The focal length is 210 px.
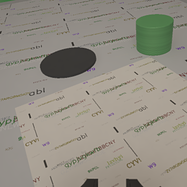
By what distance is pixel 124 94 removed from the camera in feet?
0.859

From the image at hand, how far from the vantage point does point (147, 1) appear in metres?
0.550

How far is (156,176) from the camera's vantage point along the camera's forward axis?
0.171 metres

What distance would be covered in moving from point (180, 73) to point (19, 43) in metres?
0.325

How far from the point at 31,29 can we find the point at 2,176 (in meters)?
0.379

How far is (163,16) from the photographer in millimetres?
325

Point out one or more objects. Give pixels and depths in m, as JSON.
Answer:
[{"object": "coaster", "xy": [68, 62], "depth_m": 0.340}, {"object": "cylinder", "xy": [154, 34], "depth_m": 0.304}]

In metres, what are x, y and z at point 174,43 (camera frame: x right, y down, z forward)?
(0.139, -0.085, 0.346)

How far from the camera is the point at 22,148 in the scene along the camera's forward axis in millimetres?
219

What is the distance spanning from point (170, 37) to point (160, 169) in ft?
0.701

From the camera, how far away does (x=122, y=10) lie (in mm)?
520

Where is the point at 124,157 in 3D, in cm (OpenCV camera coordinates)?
(2.9, 5.9, 19.1)

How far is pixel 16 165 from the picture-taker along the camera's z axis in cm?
20.4

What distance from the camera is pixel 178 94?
0.245 metres
